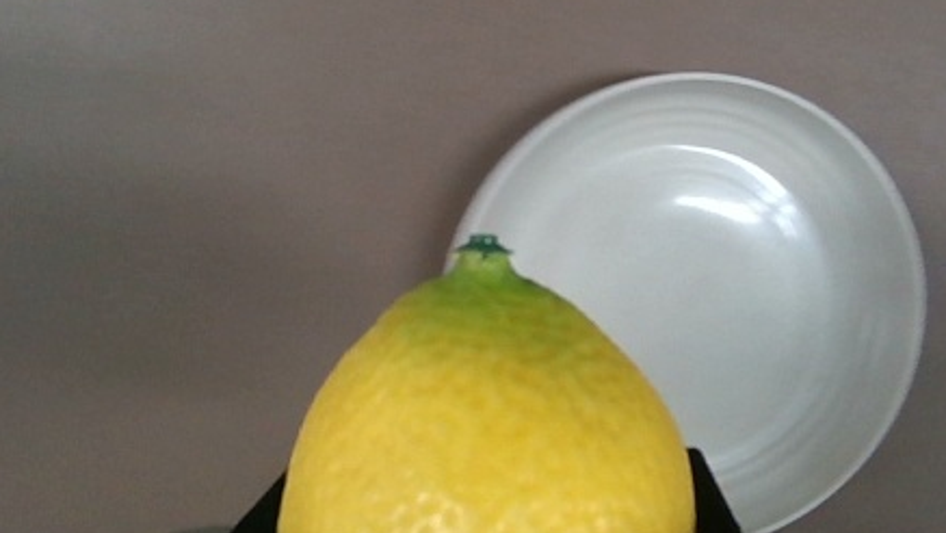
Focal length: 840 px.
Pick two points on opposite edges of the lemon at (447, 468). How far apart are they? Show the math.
True size ≈ 5.5 cm
Edge pixels: (291, 468), (687, 468)
Apparent size = 687 − 291 = 396 px
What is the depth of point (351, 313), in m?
0.346
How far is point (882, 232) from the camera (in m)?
0.346
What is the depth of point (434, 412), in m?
0.106
